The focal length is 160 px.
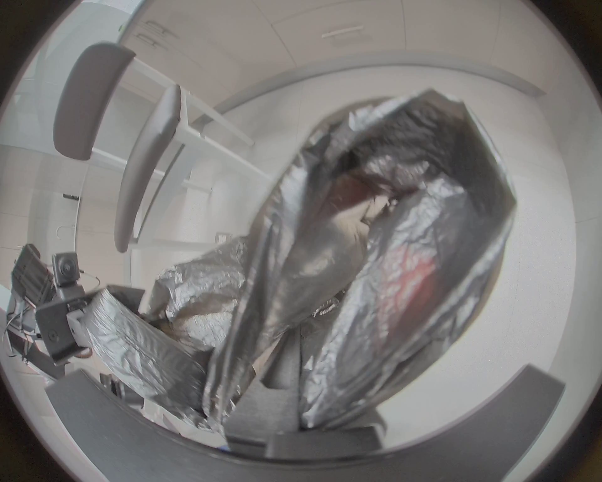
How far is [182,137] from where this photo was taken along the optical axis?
21.1 centimetres

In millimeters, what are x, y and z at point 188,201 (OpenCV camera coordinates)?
(-700, -249, 864)

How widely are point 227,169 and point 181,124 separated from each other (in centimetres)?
59.5

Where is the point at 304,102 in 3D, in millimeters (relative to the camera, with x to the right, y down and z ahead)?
(13, -611, 578)

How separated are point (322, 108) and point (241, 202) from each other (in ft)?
1.712

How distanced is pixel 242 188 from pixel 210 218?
0.247 meters

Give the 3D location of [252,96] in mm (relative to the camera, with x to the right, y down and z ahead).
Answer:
(-278, -818, 702)

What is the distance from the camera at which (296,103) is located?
0.594 meters

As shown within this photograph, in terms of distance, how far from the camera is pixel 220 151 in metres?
0.281

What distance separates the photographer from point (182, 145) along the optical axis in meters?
0.224

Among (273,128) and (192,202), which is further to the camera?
(192,202)

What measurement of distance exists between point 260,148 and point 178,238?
776 mm

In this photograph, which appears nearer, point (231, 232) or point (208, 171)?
point (231, 232)

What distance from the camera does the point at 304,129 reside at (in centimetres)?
56.9

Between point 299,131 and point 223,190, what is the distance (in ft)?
1.473

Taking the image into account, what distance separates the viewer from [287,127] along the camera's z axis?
1.977 feet

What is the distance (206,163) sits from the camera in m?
0.818

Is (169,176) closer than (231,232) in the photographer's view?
Yes

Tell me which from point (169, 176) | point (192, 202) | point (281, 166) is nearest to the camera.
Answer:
point (169, 176)

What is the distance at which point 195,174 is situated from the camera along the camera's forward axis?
859mm

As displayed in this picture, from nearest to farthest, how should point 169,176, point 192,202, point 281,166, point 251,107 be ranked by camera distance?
point 169,176 → point 281,166 → point 251,107 → point 192,202

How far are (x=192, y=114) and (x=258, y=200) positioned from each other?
79.2cm

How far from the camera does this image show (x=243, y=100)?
2.372ft
